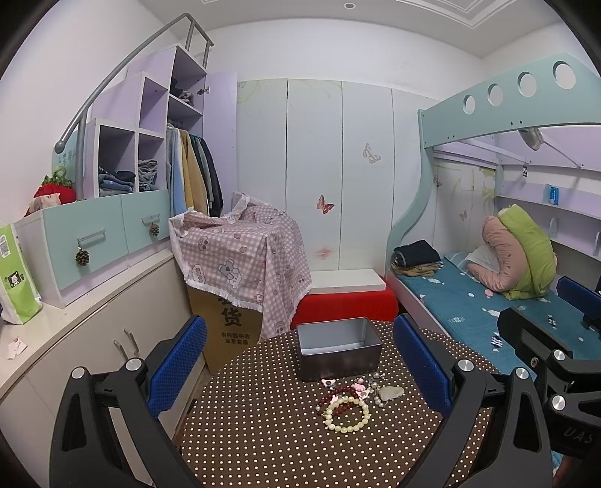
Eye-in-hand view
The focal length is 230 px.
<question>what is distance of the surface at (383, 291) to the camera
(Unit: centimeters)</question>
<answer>147.9 cm.</answer>
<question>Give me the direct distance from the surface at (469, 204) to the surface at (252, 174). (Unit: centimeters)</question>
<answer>183.9 cm.</answer>
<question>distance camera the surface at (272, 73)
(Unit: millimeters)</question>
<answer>1380 mm.</answer>
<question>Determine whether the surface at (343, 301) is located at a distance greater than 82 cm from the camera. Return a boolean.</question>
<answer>True</answer>
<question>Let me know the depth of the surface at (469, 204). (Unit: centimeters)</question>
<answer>163.0 cm.</answer>
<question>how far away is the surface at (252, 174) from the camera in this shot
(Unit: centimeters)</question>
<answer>159.2 cm.</answer>
